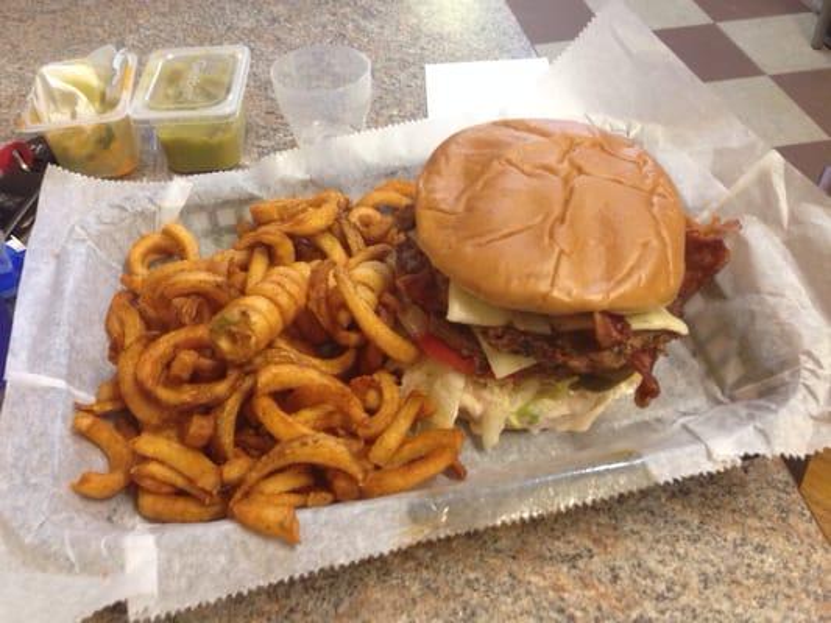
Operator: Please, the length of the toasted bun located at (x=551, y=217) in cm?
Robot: 11.5
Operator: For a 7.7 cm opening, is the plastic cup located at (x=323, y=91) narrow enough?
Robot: Yes.
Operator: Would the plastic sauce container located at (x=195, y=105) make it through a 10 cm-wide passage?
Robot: Yes.
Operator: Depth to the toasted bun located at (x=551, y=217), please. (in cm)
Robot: 49.4
